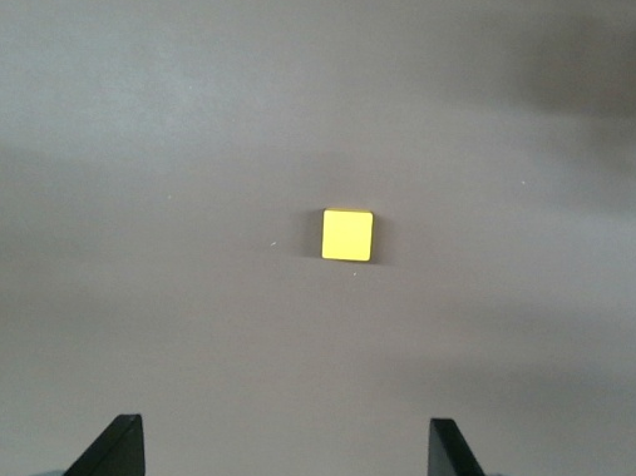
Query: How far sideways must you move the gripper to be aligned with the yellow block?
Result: right: 4 cm
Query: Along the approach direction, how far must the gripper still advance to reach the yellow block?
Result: about 35 cm
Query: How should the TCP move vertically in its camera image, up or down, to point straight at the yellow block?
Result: up
